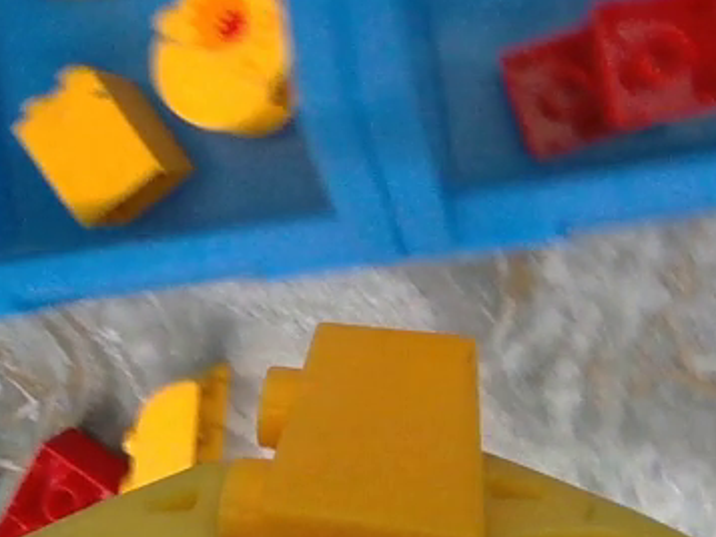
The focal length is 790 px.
Of the orange-yellow brick at column 372, row 473 and the spot at column 191, row 71, the one in front from the camera's view is the orange-yellow brick at column 372, row 473.
The depth of the spot at column 656, row 305 is 249 mm.
In this image, the depth of the spot at column 87, row 517 is roughly 77 mm.
Between the spot at column 540, row 483 and the spot at column 23, row 11, the one lying at greater depth is the spot at column 23, row 11.
The depth of the spot at column 366, row 189 is 170 mm.
